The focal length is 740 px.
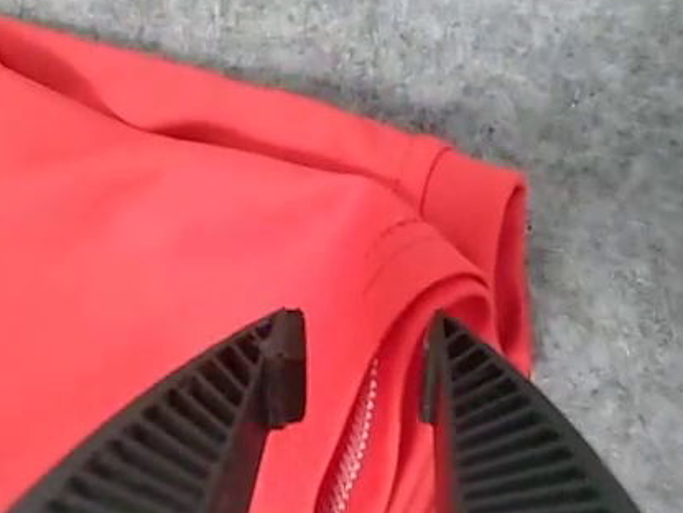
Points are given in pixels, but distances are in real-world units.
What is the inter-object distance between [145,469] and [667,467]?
0.146 metres

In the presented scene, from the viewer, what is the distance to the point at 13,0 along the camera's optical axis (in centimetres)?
19.8

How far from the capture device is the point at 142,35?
0.195 m

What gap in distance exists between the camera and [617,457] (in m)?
0.191

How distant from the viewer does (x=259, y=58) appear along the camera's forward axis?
0.630 feet

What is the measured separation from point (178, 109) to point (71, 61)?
0.031 m

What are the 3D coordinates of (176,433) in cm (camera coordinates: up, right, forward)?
(-2.3, -2.2, 10.1)

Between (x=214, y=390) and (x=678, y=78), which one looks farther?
(x=678, y=78)

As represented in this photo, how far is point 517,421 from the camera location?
0.103 meters

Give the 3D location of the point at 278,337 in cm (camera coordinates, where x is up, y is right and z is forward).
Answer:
(-1.4, -1.0, 12.5)

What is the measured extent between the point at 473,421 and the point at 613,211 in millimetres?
102

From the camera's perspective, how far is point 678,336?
0.186 m

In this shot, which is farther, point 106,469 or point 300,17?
point 300,17

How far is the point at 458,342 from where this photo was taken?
12.4 cm

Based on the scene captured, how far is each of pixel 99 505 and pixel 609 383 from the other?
0.140 m

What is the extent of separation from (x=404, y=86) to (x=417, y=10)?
19 millimetres

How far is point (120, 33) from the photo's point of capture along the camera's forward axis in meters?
0.196

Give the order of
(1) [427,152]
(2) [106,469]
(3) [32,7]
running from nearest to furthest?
(2) [106,469] < (1) [427,152] < (3) [32,7]

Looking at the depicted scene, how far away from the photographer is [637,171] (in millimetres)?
184

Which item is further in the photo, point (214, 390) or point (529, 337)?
point (529, 337)

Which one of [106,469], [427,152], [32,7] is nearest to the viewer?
[106,469]

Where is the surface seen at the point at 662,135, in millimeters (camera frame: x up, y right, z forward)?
(30, 80, 183)

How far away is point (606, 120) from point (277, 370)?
11.2 cm
